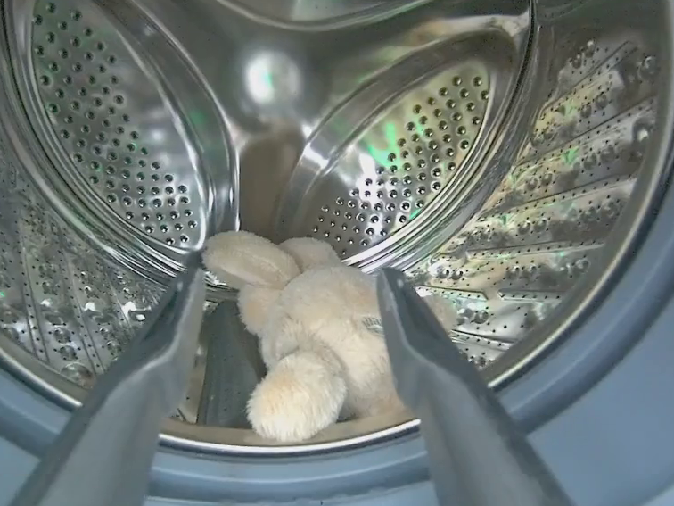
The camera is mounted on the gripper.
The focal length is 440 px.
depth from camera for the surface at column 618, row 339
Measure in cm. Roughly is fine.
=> 20 cm.
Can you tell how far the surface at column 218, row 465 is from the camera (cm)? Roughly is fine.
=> 23 cm.
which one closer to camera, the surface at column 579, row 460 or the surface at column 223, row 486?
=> The surface at column 579, row 460.
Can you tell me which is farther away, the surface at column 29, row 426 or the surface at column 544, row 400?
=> The surface at column 544, row 400.
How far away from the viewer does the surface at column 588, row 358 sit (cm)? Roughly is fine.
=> 21 cm.
